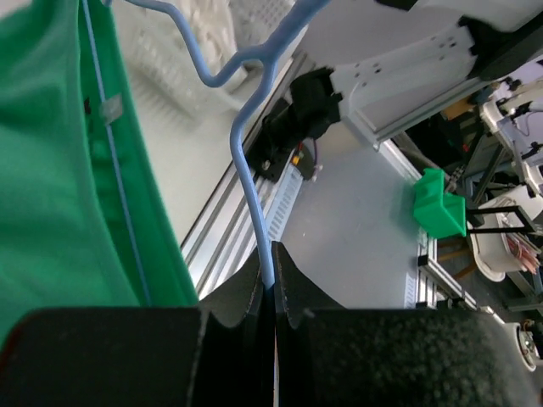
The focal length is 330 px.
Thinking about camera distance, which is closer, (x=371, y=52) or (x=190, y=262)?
(x=190, y=262)

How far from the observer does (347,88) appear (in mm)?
491

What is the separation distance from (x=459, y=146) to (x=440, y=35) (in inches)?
98.31

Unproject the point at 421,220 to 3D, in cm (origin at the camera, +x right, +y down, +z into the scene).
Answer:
(38.4, 3.2, 86.1)

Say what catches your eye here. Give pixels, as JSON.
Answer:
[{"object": "blue hanger", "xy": [242, 162]}]

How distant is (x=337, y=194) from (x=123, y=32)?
456mm

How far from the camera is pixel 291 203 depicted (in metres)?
0.579

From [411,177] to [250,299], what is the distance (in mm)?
950

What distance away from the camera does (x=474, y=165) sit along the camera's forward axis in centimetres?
281.1

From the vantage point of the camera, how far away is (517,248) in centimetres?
202.1

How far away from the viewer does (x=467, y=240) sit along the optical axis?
2.285 meters

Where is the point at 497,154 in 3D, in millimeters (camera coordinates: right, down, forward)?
(1594, -384, 2339)

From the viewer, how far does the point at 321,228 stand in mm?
610

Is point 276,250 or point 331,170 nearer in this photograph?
point 276,250

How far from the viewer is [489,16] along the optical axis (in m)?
0.386

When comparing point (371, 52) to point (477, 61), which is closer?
point (477, 61)

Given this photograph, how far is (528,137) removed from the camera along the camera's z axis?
7.509ft

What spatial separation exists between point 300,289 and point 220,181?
426 mm
